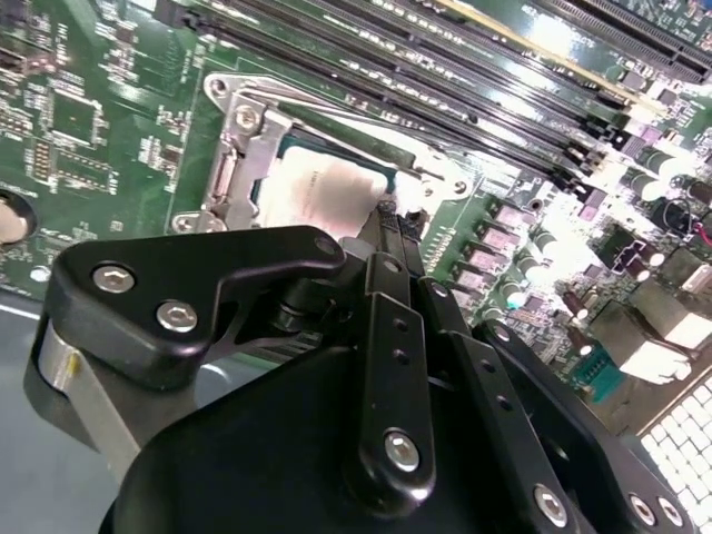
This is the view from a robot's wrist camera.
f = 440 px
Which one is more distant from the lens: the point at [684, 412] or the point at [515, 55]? the point at [684, 412]
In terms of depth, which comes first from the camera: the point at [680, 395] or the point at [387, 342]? the point at [387, 342]
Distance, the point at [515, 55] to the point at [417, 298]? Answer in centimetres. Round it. 9cm
